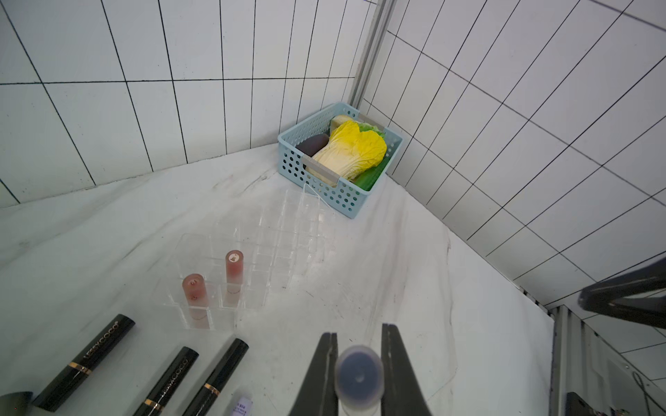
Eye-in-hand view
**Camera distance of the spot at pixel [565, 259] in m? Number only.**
0.502

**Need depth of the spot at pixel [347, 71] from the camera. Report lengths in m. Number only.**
0.631

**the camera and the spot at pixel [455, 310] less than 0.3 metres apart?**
no

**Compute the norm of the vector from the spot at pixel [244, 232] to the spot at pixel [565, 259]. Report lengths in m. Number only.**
0.649

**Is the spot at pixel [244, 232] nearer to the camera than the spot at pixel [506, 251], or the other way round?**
spot at pixel [244, 232]

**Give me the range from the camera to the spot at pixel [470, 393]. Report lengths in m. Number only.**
0.343

